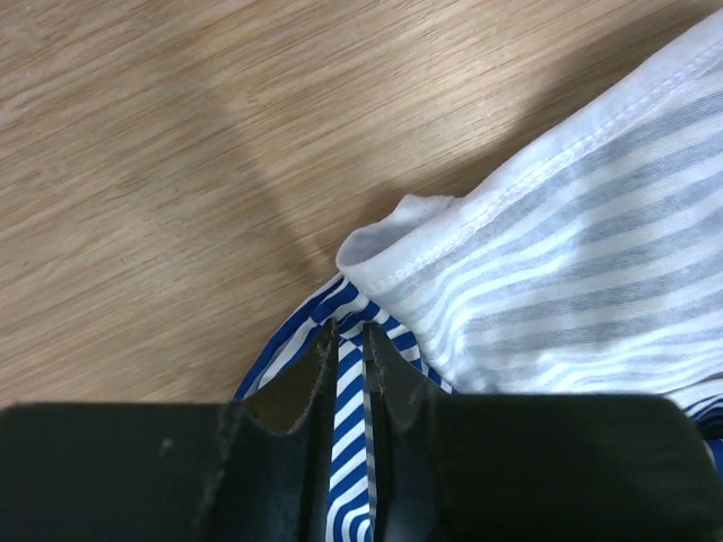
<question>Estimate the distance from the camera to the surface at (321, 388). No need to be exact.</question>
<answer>0.09 m.</answer>
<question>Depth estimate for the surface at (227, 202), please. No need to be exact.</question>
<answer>0.13 m.</answer>
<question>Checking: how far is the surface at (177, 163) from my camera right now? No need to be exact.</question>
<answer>0.12 m.</answer>
